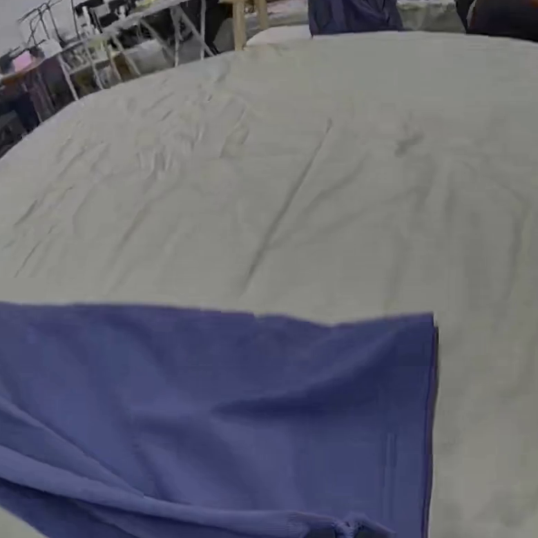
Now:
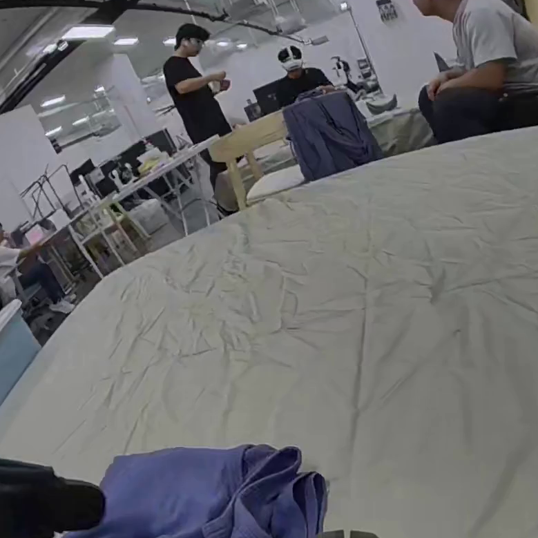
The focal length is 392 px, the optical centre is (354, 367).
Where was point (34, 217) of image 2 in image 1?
[26, 44]
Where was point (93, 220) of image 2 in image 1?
[86, 52]
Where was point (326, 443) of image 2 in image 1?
[220, 275]
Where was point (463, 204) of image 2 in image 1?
[468, 84]
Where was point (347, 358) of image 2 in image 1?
[278, 192]
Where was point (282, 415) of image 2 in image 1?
[183, 240]
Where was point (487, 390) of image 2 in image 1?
[430, 259]
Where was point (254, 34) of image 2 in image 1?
out of view
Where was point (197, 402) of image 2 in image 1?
[105, 220]
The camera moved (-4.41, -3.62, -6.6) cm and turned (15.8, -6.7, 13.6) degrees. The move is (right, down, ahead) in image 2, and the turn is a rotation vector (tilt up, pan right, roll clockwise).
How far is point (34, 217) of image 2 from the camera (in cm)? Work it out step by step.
In image 1: (26, 44)
Lens distortion: too large to triangulate
Estimated depth ~ 382.7 cm
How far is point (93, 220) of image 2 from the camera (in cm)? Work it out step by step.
In image 1: (86, 52)
Lens distortion: too large to triangulate
Estimated depth ~ 348.3 cm
